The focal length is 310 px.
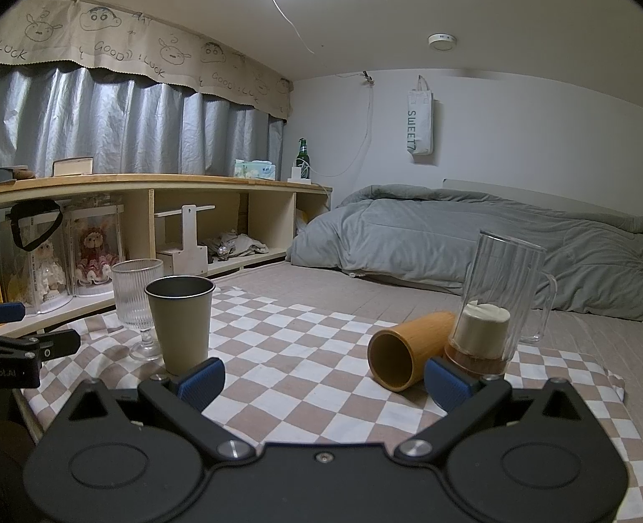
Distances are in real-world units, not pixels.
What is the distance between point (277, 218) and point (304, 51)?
82.5 centimetres

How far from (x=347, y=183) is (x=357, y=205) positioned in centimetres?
32.0

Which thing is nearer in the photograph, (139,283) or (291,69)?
(139,283)

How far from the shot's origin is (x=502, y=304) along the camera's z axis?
0.259 metres

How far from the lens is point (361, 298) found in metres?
0.900

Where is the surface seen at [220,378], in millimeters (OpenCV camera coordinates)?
(-42, 48, 117)

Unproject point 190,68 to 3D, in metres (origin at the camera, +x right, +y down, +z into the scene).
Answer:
(-0.527, -0.787, 0.991)

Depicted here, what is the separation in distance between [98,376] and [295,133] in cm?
160.0

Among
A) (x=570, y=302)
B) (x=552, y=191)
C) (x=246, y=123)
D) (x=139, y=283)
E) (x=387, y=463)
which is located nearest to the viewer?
(x=387, y=463)

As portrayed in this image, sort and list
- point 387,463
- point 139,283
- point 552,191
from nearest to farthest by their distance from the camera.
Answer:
1. point 387,463
2. point 139,283
3. point 552,191

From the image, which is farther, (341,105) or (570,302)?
(341,105)

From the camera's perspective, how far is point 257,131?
146.0cm

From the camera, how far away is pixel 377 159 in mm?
1452

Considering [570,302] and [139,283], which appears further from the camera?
[570,302]

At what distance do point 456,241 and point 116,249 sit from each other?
3.468ft

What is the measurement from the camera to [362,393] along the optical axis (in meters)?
0.314

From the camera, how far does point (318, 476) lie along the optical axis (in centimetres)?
4.6

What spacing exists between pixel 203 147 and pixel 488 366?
4.150ft

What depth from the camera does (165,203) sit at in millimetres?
889

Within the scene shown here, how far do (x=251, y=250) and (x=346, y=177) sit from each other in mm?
657

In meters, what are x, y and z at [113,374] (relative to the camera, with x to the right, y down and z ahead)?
(-0.263, 0.136, 0.306)

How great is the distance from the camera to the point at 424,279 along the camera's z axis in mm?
1012

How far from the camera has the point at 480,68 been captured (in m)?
1.119
